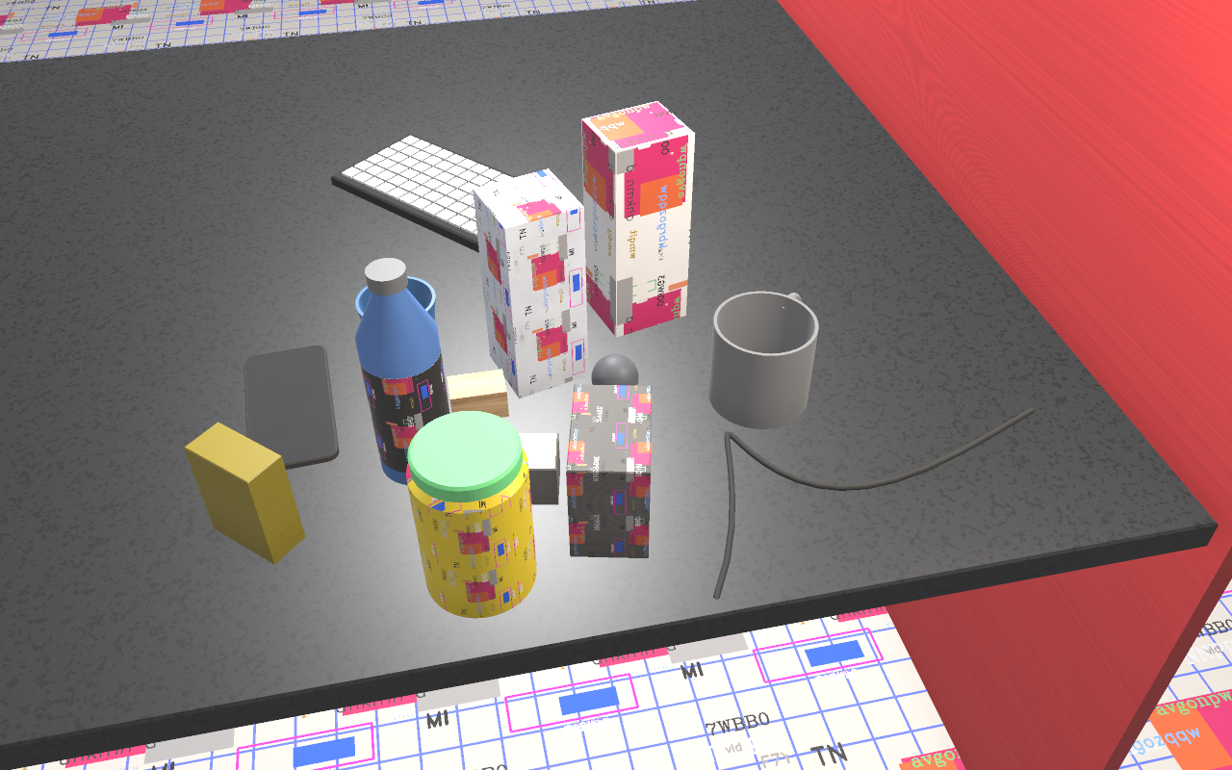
**Question:** Which one is farther, camera-wise: the box @ (609, 471) or the phone @ (292, 405)?
A) the box B) the phone
**Answer:** B)

**Question:** Can you tell how far the spot at (43, 363) is from the camera?
A) 31.1 cm B) 56.3 cm C) 102.2 cm D) 17.1 cm
**Answer:** C)

**Question:** Need depth of the spot at (294, 691) from the camera.
A) 147.7 cm B) 38.5 cm C) 19.6 cm D) 75.4 cm
**Answer:** D)

**Question:** The mug @ (758, 376) — depth?
A) 49.3 cm B) 91.1 cm
**Answer:** B)

**Question:** In this picture, how far from the camera is the spot at (33, 737)?
A) 72.7 cm B) 38.1 cm C) 20.0 cm D) 10.5 cm
**Answer:** A)

**Question:** Estimate the camera's range to the block @ (479, 393).
A) 54.5 cm B) 94.3 cm C) 163.2 cm D) 282.5 cm
**Answer:** B)

**Question:** what is distance between the mug @ (758, 376) and the block @ (479, 393)
A) 11.2 cm B) 52.7 cm C) 5.2 cm D) 24.3 cm
**Answer:** D)

**Question:** At what distance from the camera does the spot at (972, 292) appear?
A) 110.2 cm B) 72.0 cm
**Answer:** A)

